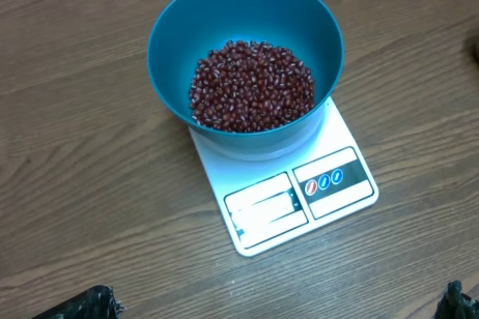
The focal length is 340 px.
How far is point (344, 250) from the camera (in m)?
0.332
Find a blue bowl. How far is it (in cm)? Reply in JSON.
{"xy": [294, 24], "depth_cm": 33.3}
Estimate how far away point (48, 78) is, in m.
0.391
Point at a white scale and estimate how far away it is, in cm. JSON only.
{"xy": [290, 186], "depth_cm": 33.1}
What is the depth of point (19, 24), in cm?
41.6
